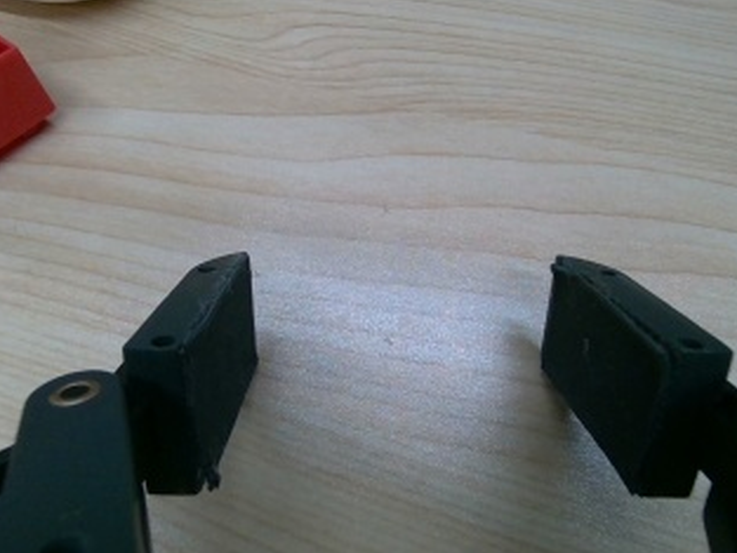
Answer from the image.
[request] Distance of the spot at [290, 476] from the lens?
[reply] 9.5 cm
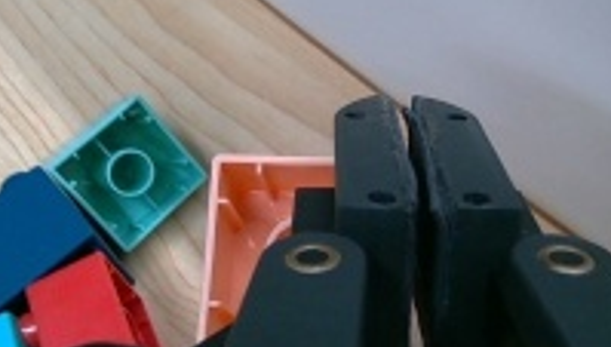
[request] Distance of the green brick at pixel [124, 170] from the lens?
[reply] 19.3 cm
